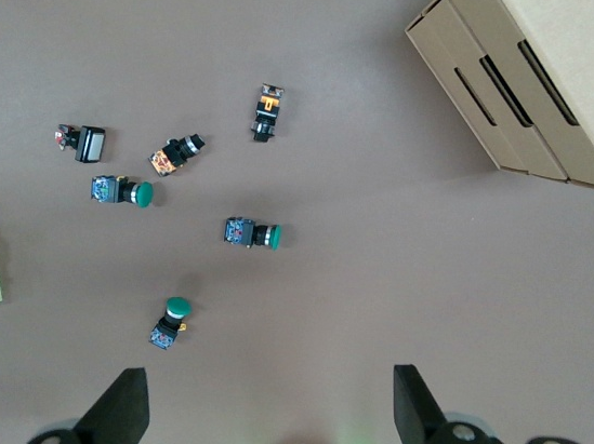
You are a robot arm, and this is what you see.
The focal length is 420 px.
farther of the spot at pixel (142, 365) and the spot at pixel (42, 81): the spot at pixel (142, 365)
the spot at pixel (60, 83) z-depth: 593mm
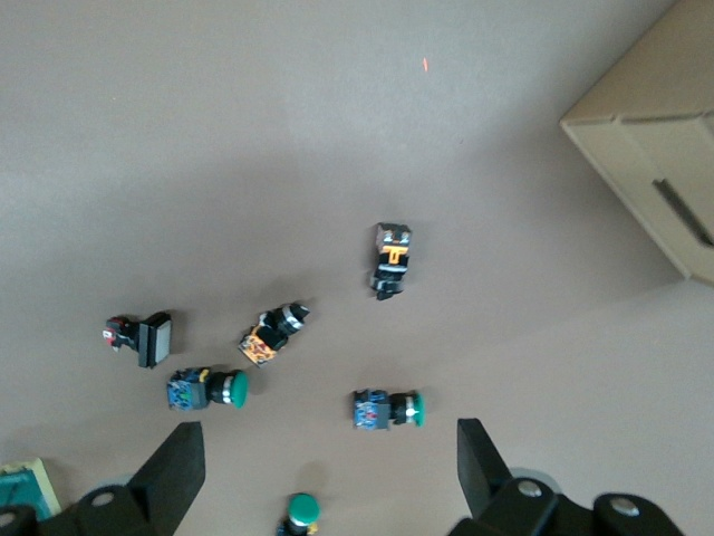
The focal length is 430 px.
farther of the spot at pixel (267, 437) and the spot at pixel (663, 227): the spot at pixel (267, 437)
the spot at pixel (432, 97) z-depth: 414mm
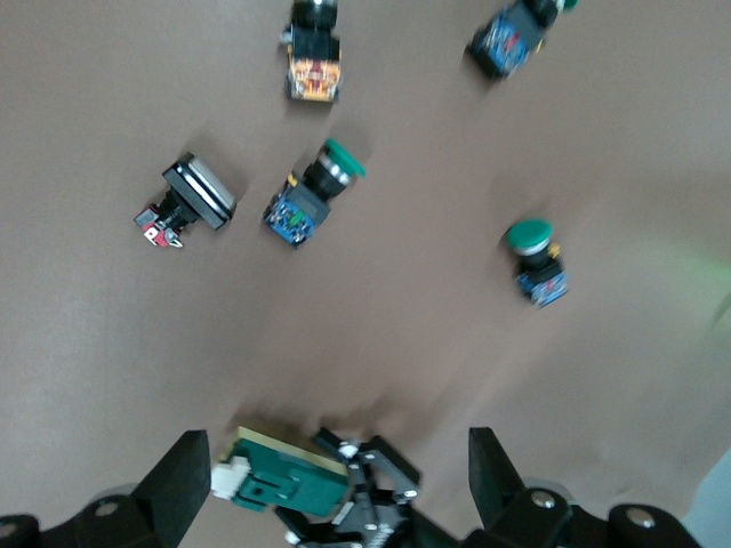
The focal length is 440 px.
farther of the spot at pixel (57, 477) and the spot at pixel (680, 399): the spot at pixel (680, 399)
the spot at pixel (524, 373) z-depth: 474mm
